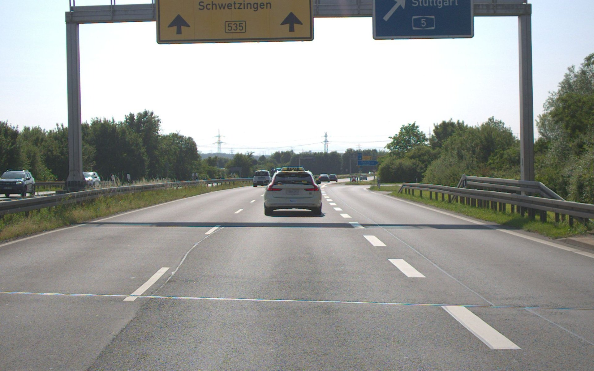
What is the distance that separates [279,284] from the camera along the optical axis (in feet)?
46.0

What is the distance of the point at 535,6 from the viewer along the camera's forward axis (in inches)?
1395

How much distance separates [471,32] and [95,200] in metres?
13.6

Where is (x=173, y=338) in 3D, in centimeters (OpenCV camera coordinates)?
(-110, 141, 959)

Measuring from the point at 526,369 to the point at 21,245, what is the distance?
14.2m

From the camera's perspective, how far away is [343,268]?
1615 centimetres

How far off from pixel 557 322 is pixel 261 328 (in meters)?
3.02

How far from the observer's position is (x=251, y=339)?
941cm

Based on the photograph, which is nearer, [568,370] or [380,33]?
[568,370]

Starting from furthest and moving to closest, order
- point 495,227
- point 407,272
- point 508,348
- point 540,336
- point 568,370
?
1. point 495,227
2. point 407,272
3. point 540,336
4. point 508,348
5. point 568,370

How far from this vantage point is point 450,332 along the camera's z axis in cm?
990

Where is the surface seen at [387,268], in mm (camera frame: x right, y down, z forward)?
(1412, 1316, 16140)

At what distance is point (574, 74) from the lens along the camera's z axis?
2933 inches

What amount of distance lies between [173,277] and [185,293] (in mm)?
1802

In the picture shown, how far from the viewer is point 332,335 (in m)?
9.74

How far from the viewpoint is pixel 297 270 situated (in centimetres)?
1583

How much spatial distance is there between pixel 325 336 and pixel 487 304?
3.24m

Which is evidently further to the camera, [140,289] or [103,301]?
[140,289]

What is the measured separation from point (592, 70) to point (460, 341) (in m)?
64.4

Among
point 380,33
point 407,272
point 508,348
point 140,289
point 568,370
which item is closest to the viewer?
point 568,370

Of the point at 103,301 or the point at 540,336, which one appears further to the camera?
the point at 103,301

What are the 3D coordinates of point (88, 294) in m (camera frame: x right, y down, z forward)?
(-2.47, 1.34, 12.66)

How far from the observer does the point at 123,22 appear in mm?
35596
